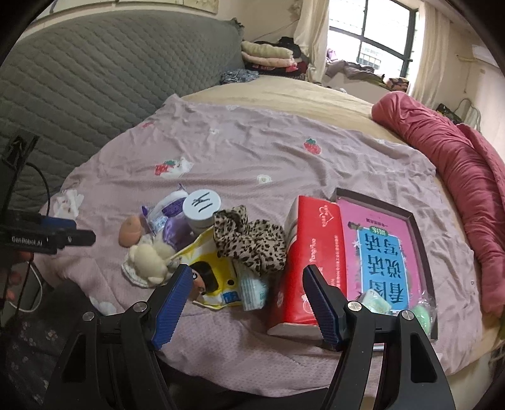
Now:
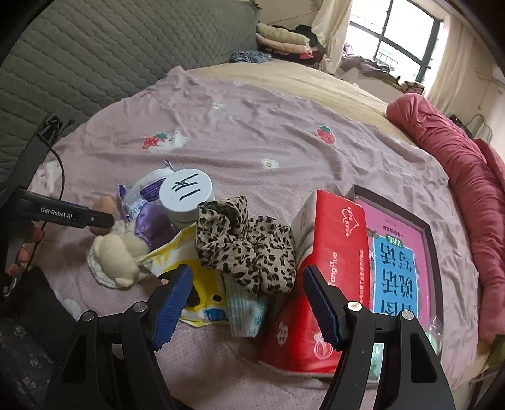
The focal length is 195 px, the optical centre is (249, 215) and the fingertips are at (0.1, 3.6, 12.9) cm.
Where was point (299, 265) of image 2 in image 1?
[288, 250]
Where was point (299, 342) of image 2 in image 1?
[291, 301]
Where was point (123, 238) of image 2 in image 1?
[153, 245]
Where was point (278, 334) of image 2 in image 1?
[277, 301]
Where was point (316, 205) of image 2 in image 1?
[298, 207]
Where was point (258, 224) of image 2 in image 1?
[256, 225]
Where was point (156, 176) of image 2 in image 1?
[173, 197]
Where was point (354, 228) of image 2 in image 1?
[330, 220]
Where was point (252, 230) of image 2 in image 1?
[252, 230]
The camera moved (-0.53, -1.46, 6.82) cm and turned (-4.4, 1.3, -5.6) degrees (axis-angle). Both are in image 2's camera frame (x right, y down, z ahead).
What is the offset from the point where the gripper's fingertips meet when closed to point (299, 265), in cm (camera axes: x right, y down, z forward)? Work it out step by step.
Match in image 1: (288, 250)
Lens distortion: small
With the camera's turn undone = (288, 250) rotated by (4.4, -1.3, 5.6) degrees = (280, 238)
Shift in y = 238 - 265 = -27 px
Pixels from centre = 238 - 215 = 23 px
Depth = (focal length · move down - pixels from centre · move ahead) / shift = (195 · (-1.46) - 23 · 6.82) / (-27) = (-284.7 - 156.86) / (-27) = -441.56 / (-27) = 16.4 cm
Right of the camera ≈ 4.4 cm
Down from the camera ≈ 4.5 cm
From the fingertips = (right, down, depth) - fingertips = (4.4, 4.5, 16.4) - (0.1, 3.6, 12.9) = (4.3, 0.9, 3.5) cm
Between the fingers? no
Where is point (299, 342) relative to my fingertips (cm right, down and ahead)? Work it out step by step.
Match in image 1: (291, 301)
Lens distortion: too large to triangulate
Estimated depth ≈ 11.0 cm
Right of the camera ≈ 3.5 cm
Down from the camera ≈ 8.7 cm
From the fingertips = (right, down, depth) - fingertips = (3.5, 8.7, 11.0) - (0.1, 3.6, 12.9) = (3.4, 5.1, -1.9) cm
Between the fingers? no
